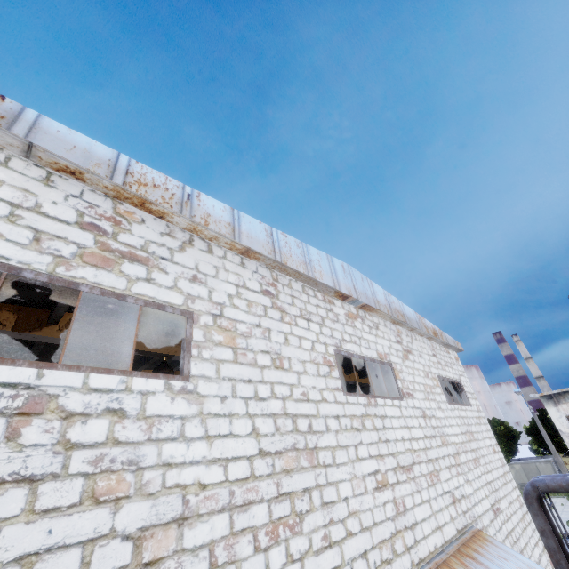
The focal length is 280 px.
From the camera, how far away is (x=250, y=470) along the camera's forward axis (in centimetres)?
382

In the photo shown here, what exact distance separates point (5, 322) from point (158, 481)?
5968 millimetres

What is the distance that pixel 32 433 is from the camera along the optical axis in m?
2.55

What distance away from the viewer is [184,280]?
14.8ft

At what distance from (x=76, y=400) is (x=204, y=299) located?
214 cm

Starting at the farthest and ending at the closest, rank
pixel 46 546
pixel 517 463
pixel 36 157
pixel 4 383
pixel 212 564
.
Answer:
pixel 517 463, pixel 36 157, pixel 212 564, pixel 4 383, pixel 46 546

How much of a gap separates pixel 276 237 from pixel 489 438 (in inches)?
487

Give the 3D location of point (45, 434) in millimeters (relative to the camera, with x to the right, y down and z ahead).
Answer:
(-2188, 1373, 2607)

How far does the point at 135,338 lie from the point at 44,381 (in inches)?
225

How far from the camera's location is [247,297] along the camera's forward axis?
17.6 feet

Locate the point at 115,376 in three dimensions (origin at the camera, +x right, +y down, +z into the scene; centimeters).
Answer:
(-191, 104, 321)

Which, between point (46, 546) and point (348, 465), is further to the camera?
point (348, 465)

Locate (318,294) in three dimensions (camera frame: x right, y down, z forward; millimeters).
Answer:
(874, 261, 7262)

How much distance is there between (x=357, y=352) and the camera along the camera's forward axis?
24.0 ft

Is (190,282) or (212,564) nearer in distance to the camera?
(212,564)

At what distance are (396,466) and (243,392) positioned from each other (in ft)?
14.0

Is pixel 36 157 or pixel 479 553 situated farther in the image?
pixel 479 553

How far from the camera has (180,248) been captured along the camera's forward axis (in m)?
4.74

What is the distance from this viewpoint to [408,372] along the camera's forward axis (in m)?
8.95

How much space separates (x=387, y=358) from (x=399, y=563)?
4.43 metres

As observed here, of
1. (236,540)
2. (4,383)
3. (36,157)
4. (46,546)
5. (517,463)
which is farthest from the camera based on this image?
(517,463)

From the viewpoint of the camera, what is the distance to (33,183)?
11.7 ft

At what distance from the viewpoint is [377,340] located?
846 cm
